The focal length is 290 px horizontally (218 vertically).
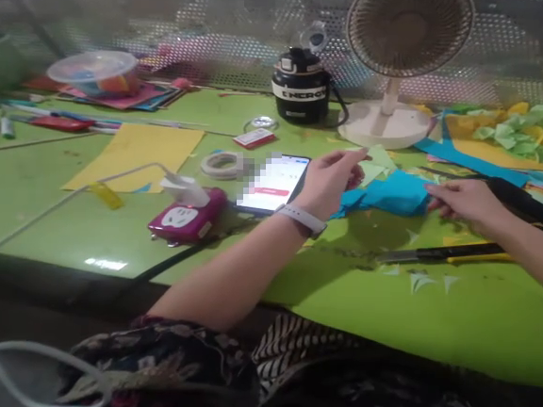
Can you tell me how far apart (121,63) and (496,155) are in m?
0.823

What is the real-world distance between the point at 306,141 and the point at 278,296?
378 millimetres

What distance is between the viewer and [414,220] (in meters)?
0.391

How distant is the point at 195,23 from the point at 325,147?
1.082 m

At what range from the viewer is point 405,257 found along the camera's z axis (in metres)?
0.348

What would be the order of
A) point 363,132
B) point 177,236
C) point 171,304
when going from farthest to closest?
point 363,132
point 177,236
point 171,304

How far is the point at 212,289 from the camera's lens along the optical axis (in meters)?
0.303

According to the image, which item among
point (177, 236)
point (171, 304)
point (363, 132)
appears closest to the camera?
point (171, 304)

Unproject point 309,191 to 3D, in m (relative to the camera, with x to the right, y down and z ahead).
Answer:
(0.044, -0.018, 0.332)

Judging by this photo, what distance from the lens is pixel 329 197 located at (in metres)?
0.331

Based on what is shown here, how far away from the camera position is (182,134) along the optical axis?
62.1 centimetres

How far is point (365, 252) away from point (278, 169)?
0.774ft

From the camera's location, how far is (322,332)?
49.1 cm

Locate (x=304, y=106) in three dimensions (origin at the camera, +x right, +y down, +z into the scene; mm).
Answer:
(68, -263, 588)

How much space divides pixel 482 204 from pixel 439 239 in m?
0.092

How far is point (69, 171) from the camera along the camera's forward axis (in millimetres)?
576

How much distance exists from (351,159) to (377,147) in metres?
0.160

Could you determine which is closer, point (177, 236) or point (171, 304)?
point (171, 304)

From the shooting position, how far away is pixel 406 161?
484 millimetres

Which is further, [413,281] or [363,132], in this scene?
[363,132]

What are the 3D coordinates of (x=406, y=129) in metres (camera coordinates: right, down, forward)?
(0.261, -0.190, 0.518)

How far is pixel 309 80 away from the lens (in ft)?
1.751

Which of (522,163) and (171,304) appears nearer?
(171,304)
